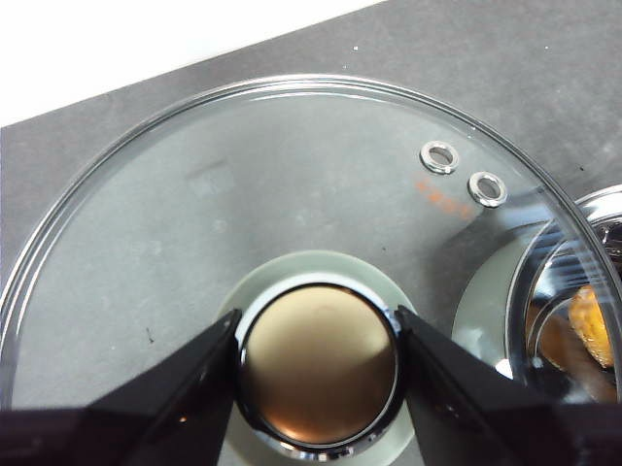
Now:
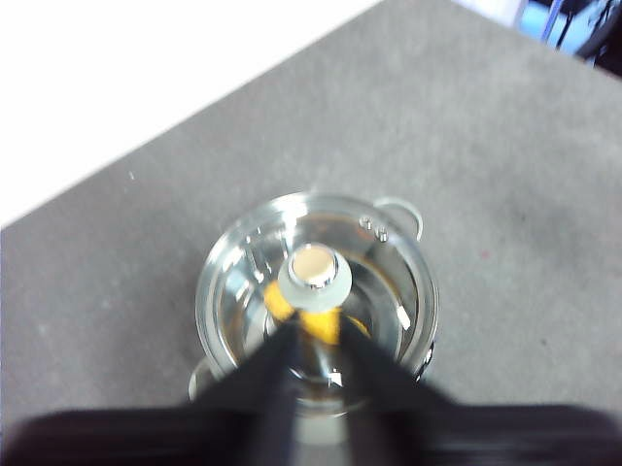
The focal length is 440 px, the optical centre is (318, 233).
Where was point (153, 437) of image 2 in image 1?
on the gripper
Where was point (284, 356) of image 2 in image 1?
on the gripper
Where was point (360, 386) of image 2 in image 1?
on the gripper
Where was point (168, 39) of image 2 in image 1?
out of view
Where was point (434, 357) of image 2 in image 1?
out of view
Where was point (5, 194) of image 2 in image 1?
[197, 30]
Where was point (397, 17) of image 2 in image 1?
out of view
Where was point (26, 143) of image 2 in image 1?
out of view
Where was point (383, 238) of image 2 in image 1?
out of view
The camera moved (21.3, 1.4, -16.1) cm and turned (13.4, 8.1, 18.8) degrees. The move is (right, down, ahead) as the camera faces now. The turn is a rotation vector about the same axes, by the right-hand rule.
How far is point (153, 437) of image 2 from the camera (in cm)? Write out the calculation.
Same point in image 1: it moves with the camera, so can't triangulate
Depth by eye ≈ 5.2 cm
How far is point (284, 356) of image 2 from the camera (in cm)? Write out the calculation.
Same point in image 1: it moves with the camera, so can't triangulate
Depth by eye ≈ 9.8 cm
